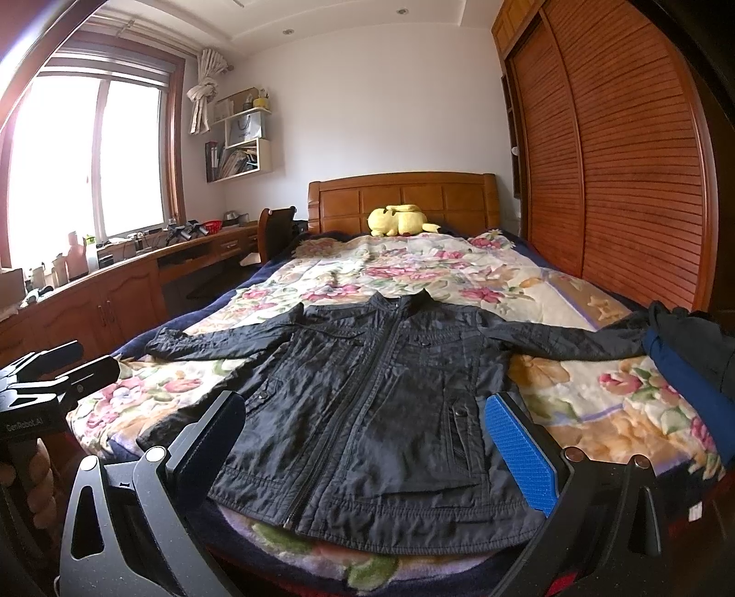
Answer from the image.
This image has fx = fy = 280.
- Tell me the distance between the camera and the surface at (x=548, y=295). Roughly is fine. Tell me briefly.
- 0.7m.
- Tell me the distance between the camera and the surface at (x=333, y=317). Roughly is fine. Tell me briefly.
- 0.7m.
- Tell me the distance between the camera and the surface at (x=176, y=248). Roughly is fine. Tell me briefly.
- 1.3m.
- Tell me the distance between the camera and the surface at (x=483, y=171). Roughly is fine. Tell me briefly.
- 1.9m.
